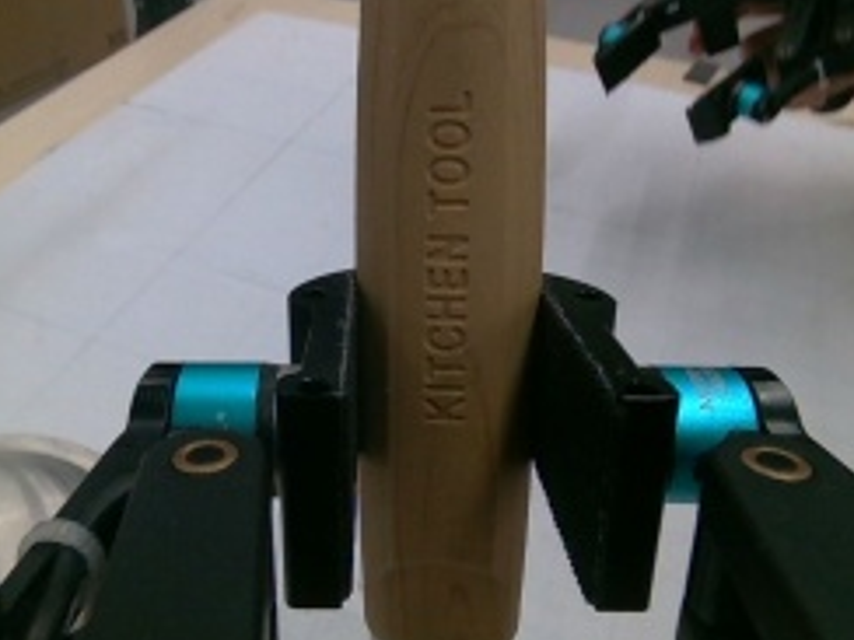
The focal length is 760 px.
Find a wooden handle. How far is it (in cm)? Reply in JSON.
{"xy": [449, 131], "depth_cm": 8.2}
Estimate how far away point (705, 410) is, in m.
0.072
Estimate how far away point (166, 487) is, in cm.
6.4
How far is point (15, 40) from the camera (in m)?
1.832
